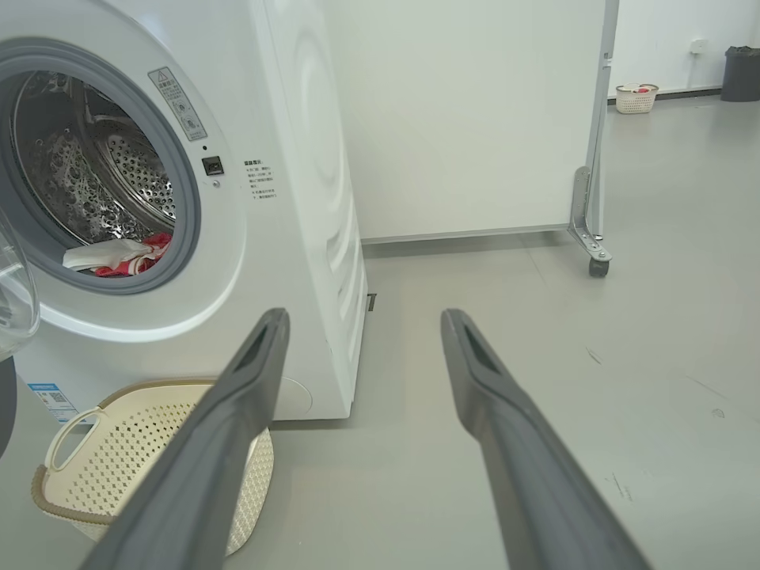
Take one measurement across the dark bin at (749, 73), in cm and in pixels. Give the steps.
Physical size ≈ 28.2 cm
Opposite edges: (746, 101), (752, 48)
Size in the image = √((752 - 746)² + (101 - 48)²) = 53 px
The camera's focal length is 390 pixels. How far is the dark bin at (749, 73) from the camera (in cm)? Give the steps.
Depth = focal length × physical size / size in the image = 390 × 28.2 / 53 = 207.5 cm
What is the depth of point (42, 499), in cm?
44.9
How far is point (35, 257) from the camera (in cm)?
54.4
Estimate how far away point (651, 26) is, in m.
2.16
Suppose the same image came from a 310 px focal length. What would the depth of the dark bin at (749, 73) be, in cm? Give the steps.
Depth = focal length × physical size / size in the image = 310 × 28.2 / 53 = 164.9 cm
